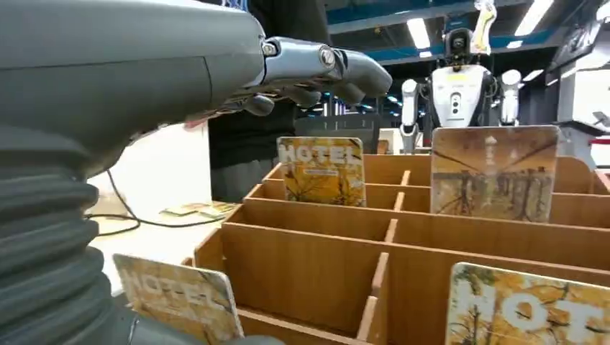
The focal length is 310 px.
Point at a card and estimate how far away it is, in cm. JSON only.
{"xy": [321, 180], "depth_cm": 18.3}
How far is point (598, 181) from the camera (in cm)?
15.8
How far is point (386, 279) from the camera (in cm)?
13.7
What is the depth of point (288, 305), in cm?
16.9
